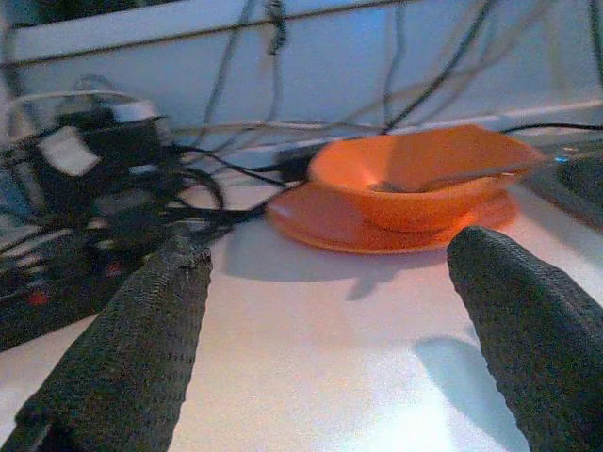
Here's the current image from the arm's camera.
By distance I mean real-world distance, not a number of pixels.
The vector from the point at [59, 322] to the point at [331, 172] has a length of 25.0 cm.
The depth of the point at [35, 130] is 51.1 cm.
The distance from the camera to the point at [282, 28] exceeds that to the point at [331, 172] by 7.6 cm.
Between the point at [511, 287] and the point at [243, 154], the one more in the foreground is the point at [511, 287].
